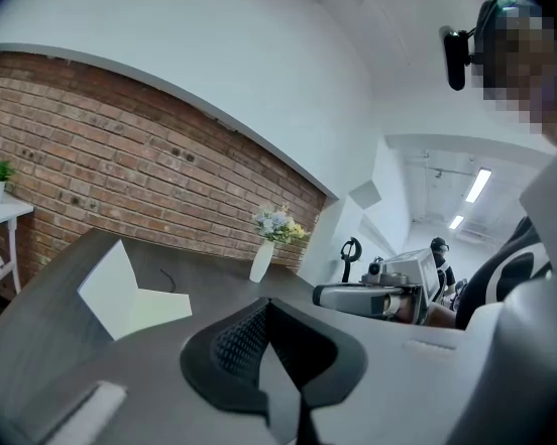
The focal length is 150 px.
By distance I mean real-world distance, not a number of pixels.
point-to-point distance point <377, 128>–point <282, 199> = 1042 millimeters
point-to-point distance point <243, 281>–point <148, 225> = 510 millimeters
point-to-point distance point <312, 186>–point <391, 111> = 1121 millimeters
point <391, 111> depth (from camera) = 1089 millimeters
